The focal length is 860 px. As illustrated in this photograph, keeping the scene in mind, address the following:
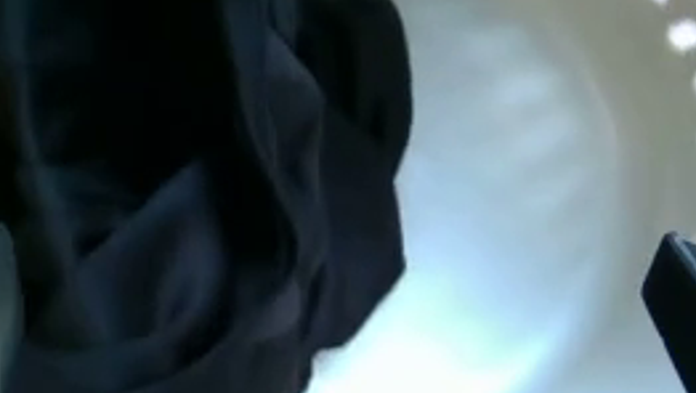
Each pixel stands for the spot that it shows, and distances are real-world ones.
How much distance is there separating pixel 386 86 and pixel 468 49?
0.056 meters

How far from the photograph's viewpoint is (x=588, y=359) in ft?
1.759

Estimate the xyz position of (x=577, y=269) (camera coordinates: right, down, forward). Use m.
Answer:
(0.142, 0.047, 0.551)

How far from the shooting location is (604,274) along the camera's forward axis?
0.549m

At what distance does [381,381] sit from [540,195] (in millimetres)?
150

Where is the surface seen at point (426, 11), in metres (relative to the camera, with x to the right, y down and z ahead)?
(0.045, -0.108, 0.540)

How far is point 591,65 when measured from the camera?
541 millimetres

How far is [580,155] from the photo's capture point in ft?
1.789

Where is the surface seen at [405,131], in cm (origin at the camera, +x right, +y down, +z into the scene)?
(3.3, -3.7, 53.3)

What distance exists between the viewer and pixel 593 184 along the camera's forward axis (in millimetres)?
545

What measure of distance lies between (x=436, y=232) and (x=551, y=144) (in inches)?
3.39

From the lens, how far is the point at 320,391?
1.685 ft

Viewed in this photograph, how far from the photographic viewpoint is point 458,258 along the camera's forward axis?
1.787 ft

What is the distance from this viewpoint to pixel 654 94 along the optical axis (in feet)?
1.734

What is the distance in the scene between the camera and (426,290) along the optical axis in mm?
540
